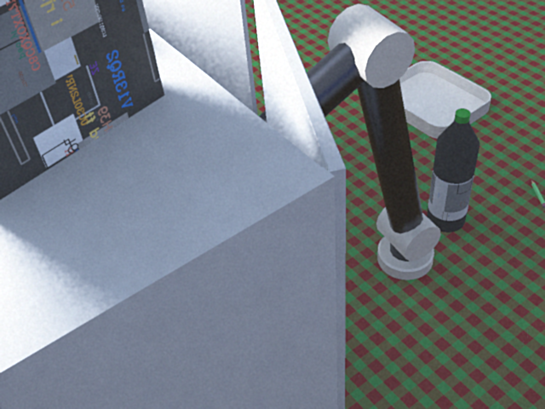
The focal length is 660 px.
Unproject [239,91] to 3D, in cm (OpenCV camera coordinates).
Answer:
(-5.0, -17.3, 101.9)

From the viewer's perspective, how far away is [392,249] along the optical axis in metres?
1.431

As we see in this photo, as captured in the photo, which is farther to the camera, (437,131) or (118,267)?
(437,131)

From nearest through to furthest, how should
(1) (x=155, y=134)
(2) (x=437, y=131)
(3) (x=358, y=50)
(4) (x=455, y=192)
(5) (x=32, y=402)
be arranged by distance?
(5) (x=32, y=402)
(1) (x=155, y=134)
(3) (x=358, y=50)
(4) (x=455, y=192)
(2) (x=437, y=131)

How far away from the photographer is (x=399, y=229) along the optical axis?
53.32 inches

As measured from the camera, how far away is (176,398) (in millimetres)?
562

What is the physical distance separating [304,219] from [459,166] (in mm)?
929

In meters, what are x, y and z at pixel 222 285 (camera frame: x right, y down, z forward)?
(-0.038, 0.063, 0.512)

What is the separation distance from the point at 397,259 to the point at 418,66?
0.742m

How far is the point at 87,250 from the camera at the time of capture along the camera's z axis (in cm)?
48.7

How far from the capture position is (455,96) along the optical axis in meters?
1.869

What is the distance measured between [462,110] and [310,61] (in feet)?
2.622

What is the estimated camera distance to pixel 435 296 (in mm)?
1403

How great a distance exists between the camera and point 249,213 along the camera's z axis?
500mm

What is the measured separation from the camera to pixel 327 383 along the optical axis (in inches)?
28.92

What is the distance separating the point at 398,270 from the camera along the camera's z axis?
142.0cm

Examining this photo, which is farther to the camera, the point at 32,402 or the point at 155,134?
the point at 155,134

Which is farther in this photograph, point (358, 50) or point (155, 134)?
point (358, 50)

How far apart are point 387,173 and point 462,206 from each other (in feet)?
1.112

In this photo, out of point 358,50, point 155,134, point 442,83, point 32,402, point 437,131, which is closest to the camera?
point 32,402

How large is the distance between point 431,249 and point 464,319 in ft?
0.520

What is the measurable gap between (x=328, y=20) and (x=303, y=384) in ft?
5.648

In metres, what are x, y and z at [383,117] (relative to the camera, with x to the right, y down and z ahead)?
(0.184, -0.144, 1.096)
